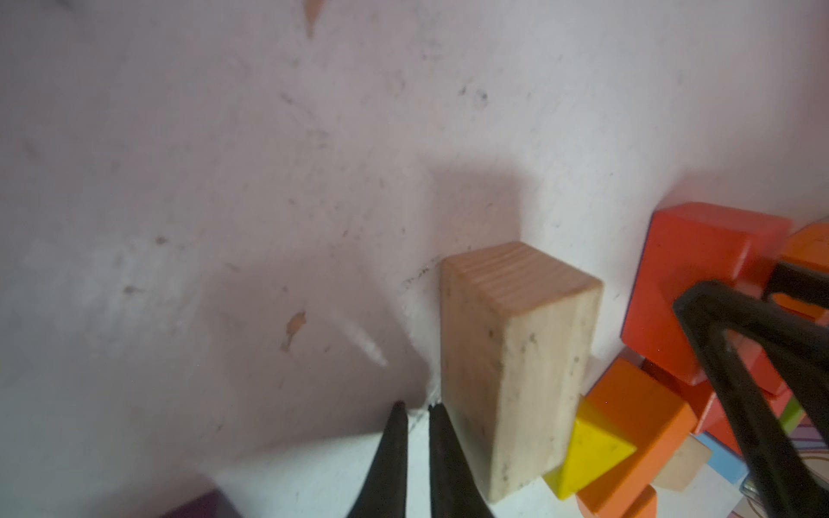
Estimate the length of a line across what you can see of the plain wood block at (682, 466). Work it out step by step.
Actual span ≈ 2.9 cm
Edge pixels: (666, 488), (701, 443)
Span in the image = √((701 − 666)² + (488 − 443)²) = 57 px
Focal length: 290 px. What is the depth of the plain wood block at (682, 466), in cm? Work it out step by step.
Distance = focal length × actual span / span in the image = 290 × 2.9 / 57 = 14.8 cm
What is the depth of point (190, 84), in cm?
4.9
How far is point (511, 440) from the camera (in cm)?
7.5
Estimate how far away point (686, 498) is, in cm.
30.9
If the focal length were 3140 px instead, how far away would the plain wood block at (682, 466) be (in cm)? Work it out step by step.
Distance = focal length × actual span / span in the image = 3140 × 2.9 / 57 = 159.8 cm
